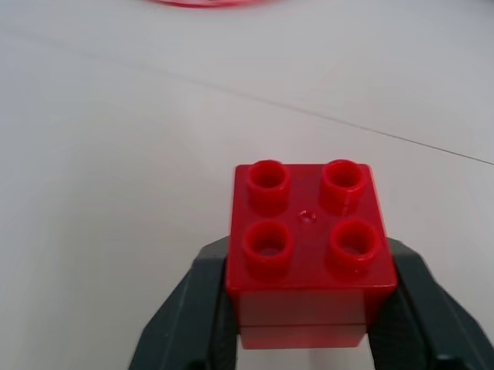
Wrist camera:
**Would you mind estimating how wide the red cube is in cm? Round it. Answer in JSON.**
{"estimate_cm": 3}

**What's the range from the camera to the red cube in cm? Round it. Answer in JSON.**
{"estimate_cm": 7}

